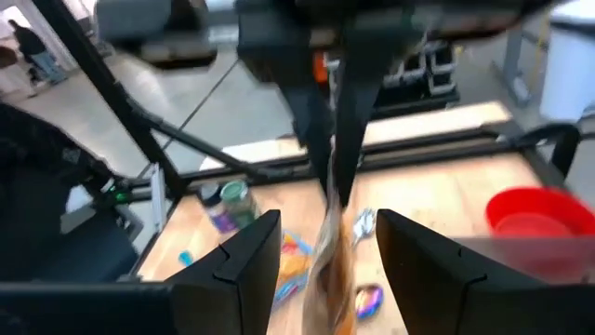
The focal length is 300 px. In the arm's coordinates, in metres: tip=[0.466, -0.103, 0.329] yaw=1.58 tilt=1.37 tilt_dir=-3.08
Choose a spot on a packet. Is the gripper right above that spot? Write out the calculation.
Packet: at (329, 302)
Going straight down, the gripper lands at: (332, 238)
Error right in the image ≈ -0.006 m
Error up in the image ≈ -0.014 m
Image right, in the arm's axes = (cos(yaw), sin(yaw)) = (cos(1.58), sin(1.58)) = (-0.009, 1.000)
Image up, in the arm's axes = (-sin(yaw), cos(yaw)) = (-1.000, -0.009)
Move = error right × image right + error up × image up = -0.006 × (-0.009, 1.000) + (-0.014) × (-1.000, -0.009) = (0.014, -0.006) m
Goal = tip + move = (0.466, -0.103) + (0.014, -0.006) = (0.480, -0.109) m
Distance to move = √(0.014² + (-0.006)²) = 0.015 m
Lined up (within 0.02 m)? 0.015 < 0.02, so yes
